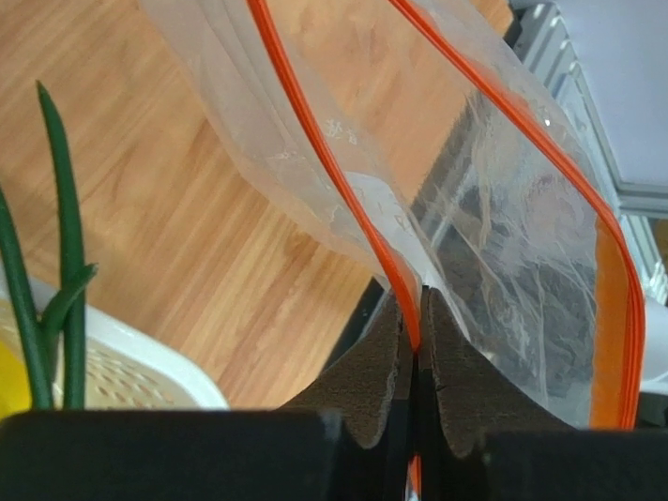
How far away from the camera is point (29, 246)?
0.924ft

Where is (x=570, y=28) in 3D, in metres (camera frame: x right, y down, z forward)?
(0.240, -0.225, 0.583)

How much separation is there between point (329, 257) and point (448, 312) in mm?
284

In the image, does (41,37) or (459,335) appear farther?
(41,37)

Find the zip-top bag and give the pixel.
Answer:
(502,209)

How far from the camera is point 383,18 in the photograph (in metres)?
0.409

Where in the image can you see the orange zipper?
(308, 123)

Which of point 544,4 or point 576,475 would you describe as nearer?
point 576,475

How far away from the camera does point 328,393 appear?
0.278ft

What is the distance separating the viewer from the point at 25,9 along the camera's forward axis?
0.874 feet

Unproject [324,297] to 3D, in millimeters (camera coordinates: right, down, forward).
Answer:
(-5, 31, 407)

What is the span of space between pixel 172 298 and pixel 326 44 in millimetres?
178

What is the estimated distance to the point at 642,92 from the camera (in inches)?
23.67

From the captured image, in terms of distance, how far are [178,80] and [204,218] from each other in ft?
0.237

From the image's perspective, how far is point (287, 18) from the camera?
35.5 centimetres

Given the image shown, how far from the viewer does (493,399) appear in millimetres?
80

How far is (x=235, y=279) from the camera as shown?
0.357m

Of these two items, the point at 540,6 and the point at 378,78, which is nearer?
the point at 378,78

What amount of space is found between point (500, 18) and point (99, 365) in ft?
1.402
